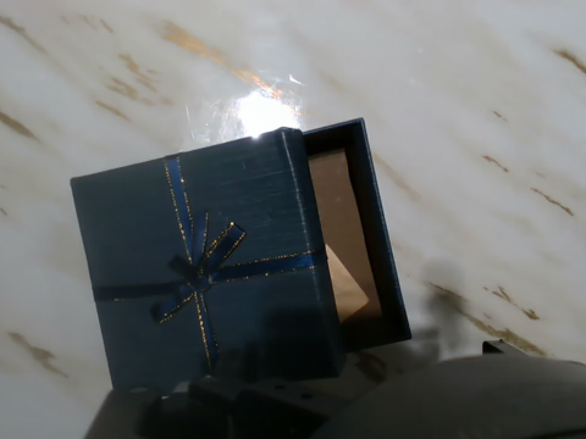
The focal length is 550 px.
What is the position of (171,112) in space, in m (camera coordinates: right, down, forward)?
(-0.093, -0.082, 0.419)

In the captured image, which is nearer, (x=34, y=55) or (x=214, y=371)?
(x=214, y=371)

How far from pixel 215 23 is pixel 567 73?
269 mm

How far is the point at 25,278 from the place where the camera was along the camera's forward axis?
16.35 inches

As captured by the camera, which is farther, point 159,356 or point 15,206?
point 15,206

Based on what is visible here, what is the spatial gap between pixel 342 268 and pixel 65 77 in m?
0.254

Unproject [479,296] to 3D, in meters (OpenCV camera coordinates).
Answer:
(0.142, 0.059, 0.432)

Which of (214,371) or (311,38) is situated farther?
(311,38)

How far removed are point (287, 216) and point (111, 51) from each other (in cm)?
20.6

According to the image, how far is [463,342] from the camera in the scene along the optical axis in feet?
1.418

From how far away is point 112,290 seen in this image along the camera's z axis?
13.77 inches

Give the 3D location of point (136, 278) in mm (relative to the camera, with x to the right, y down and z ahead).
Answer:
(-100, 38, 346)

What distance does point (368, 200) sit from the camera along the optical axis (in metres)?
0.383

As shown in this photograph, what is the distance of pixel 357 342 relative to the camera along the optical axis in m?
0.368

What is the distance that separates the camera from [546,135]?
432 mm

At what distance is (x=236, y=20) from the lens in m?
0.420

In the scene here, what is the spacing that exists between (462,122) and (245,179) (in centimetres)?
19.3

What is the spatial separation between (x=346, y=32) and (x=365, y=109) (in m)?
0.060

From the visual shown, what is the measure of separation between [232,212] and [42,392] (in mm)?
225

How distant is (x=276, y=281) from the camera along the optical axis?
32.9 centimetres

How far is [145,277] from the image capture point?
0.344 m
